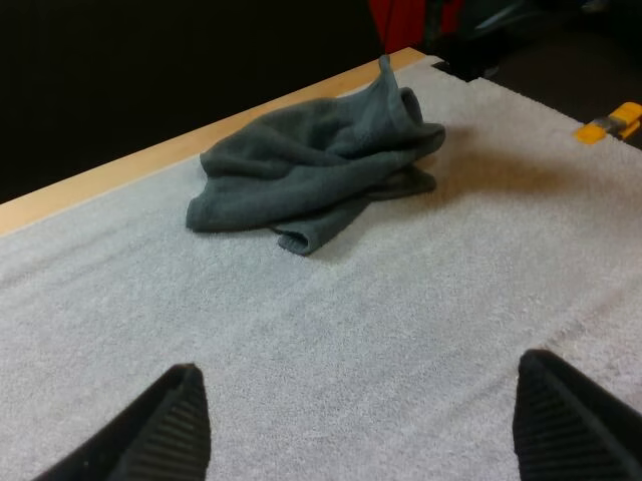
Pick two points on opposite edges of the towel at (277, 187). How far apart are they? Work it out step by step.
True size ≈ 28.7 cm
Edge pixels: (193, 231), (422, 114)
Size in pixels = √((422 - 193)² + (231 - 114)²) = 257 px
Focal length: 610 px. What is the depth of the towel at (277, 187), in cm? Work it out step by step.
Depth = focal length · true size / size in pixels = 610 · 28.7 / 257 = 68.1 cm
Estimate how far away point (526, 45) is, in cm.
90.7
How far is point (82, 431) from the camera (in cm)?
45.3
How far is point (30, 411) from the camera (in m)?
0.466
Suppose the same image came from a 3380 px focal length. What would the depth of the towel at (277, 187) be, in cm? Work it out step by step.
Depth = focal length · true size / size in pixels = 3380 · 28.7 / 257 = 377.5 cm
